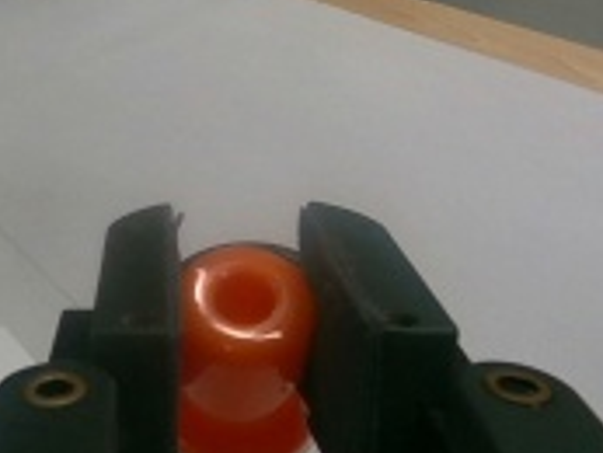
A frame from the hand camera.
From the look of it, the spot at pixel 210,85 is 44 cm from the camera.
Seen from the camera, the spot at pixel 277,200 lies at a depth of 35 cm.
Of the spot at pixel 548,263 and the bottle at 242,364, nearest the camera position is the bottle at 242,364.
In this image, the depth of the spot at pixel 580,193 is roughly 36 cm.
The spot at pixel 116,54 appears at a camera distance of 47 cm.
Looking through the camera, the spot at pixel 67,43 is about 48 cm away.
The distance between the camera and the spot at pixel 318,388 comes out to 9 cm.
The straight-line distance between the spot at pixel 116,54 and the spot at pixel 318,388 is 42 cm.
